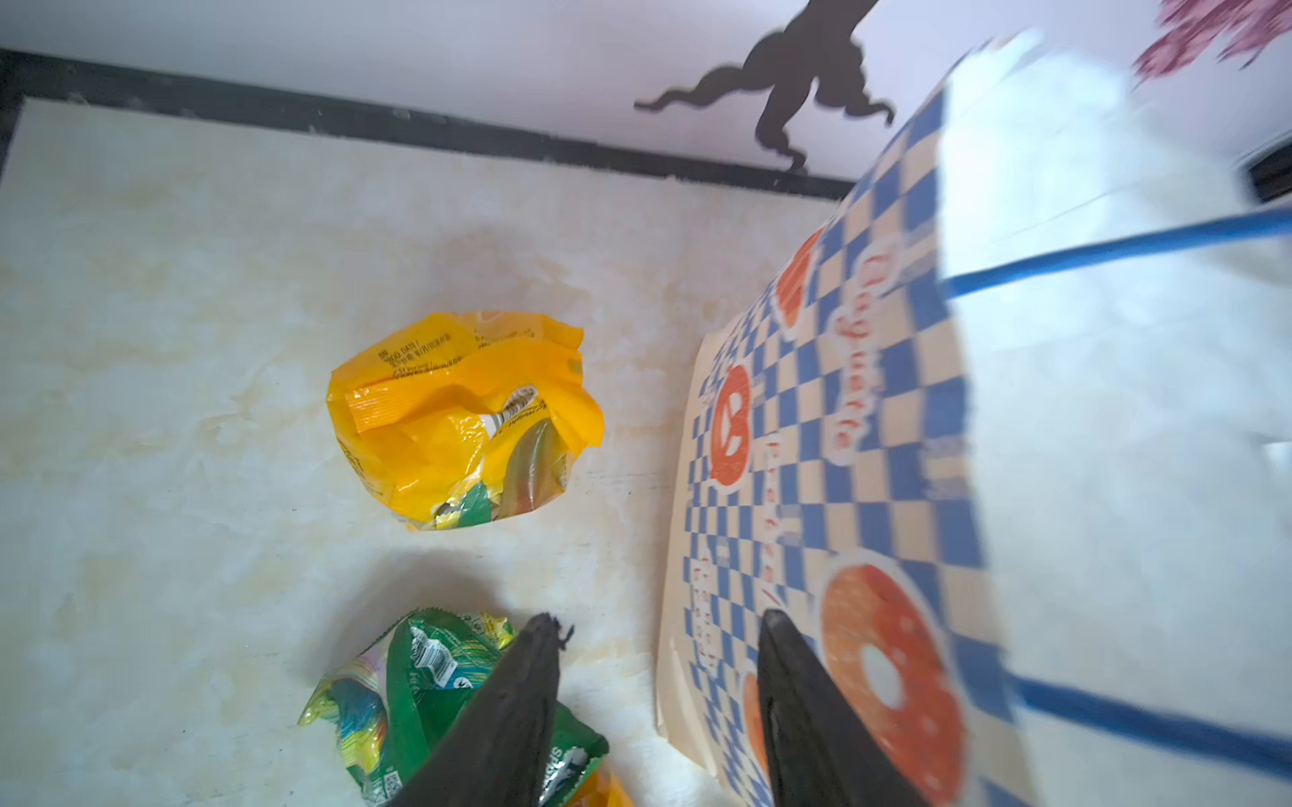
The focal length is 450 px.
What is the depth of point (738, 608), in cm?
17.6
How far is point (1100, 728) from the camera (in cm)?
7.0
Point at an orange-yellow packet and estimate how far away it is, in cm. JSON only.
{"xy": [464, 410], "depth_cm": 20.2}
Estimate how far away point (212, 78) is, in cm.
32.9
